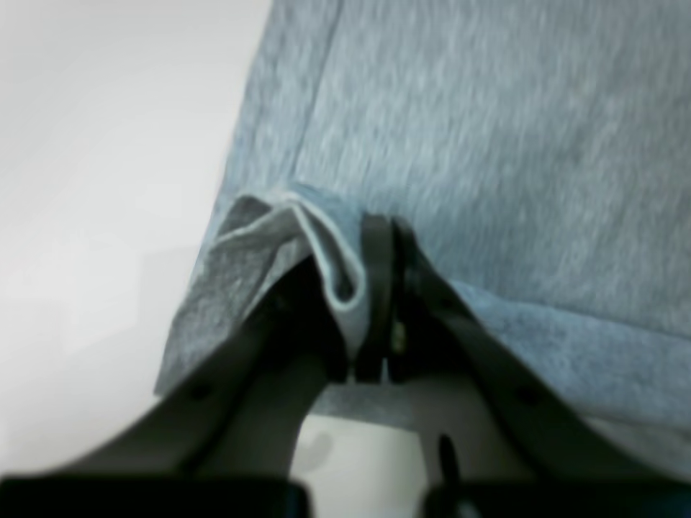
**What's the camera depth reading for the point at (500,72)?
A. 64 mm
B. 107 mm
C. 181 mm
D. 305 mm**
C

**Tell me the distance from the viewpoint to the point at (549,277).
A. 165 mm
B. 88 mm**
A

**For the log: distance between the point at (151,273) and the point at (262,321)?
A. 109 mm
B. 51 mm
C. 11 mm
D. 24 mm**
A

**Can you measure the point at (610,134) to the point at (581,209)?
A. 76 mm
B. 43 mm
C. 13 mm
D. 24 mm**
B

